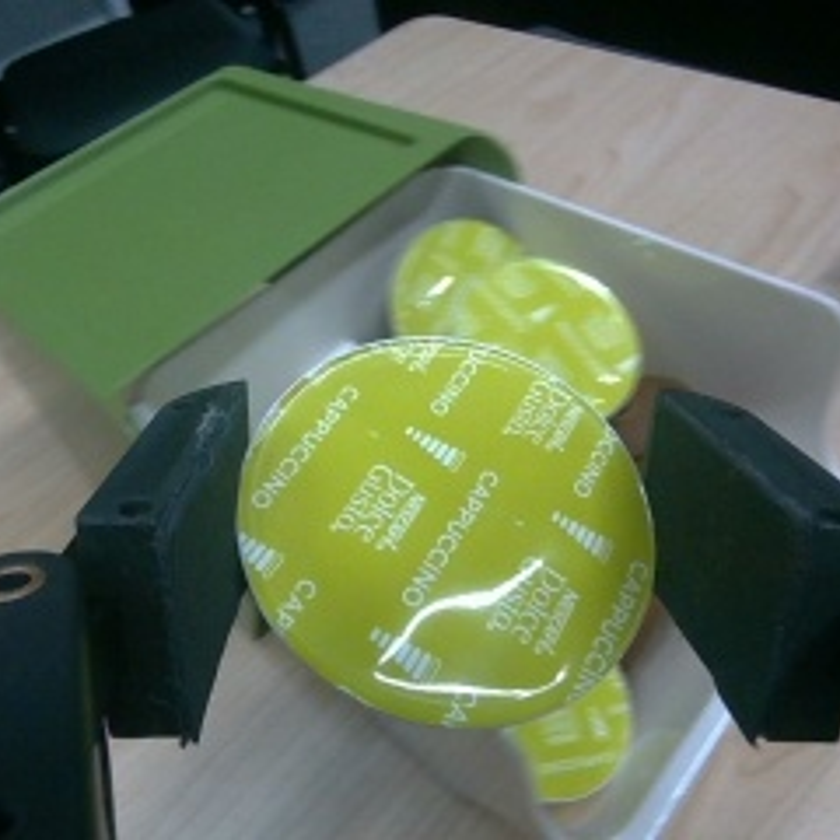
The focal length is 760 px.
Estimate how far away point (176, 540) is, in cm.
7.0
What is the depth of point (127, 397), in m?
0.19
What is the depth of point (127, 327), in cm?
20.1
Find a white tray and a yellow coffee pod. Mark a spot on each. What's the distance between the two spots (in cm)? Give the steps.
White tray: at (747, 337), depth ≈ 20.7 cm
Yellow coffee pod: at (446, 547), depth ≈ 8.3 cm
Offset in the image plane ≈ 10.0 cm
Depth offset = 20.7 - 8.3 = 12.4 cm
Straight-line distance = sqrt(offset in the image plane^2 + depth offset^2) = sqrt(10.0^2 + 12.4^2) = 15.9 cm
